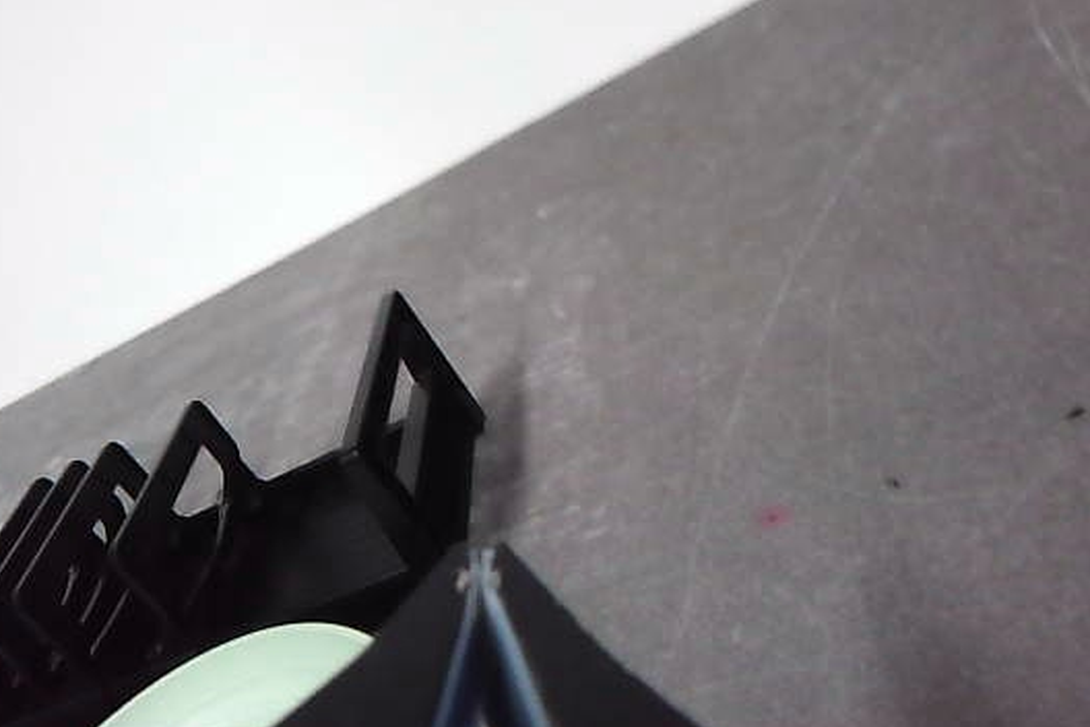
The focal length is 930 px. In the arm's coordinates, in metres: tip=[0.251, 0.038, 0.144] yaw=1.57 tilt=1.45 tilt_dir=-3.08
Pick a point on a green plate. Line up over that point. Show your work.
Green plate: at (228, 688)
Where the gripper would land: below the picture
Offset right in the picture ~ -0.143 m
Offset up in the picture ~ 0.117 m
Picture right, in the arm's axes = (cos(yaw), sin(yaw)) = (cos(1.57), sin(1.57)) = (0.001, 1.000)
Picture up, in the arm's axes = (-sin(yaw), cos(yaw)) = (-1.000, 0.001)
Move = offset right * picture right + offset up * picture up = -0.143 * (0.001, 1.000) + 0.117 * (-1.000, 0.001) = (-0.117, -0.143) m
Goal = tip + move = (0.251, 0.038) + (-0.117, -0.143) = (0.134, -0.105) m
Length of the move = sqrt((-0.117)**2 + (-0.143)**2) = 0.185 m
Lined up already (within 0.02 m)? 0.185 >= 0.02, so no
